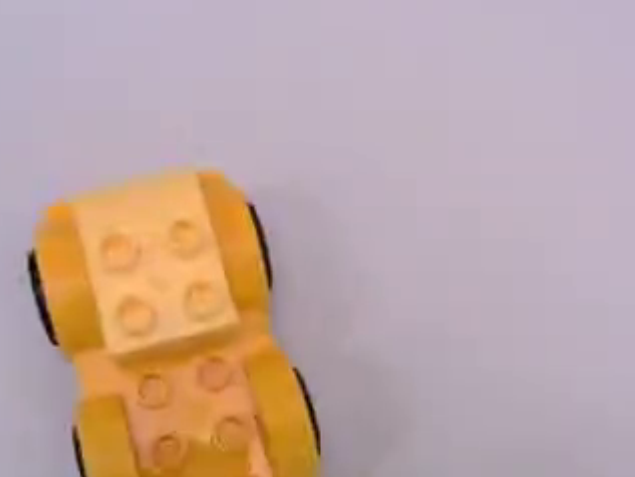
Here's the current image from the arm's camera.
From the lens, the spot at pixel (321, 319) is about 23.4 cm away.
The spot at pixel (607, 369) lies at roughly 24.3 cm from the camera.
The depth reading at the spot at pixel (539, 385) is 23.8 cm.
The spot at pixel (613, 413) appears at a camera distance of 23.9 cm.
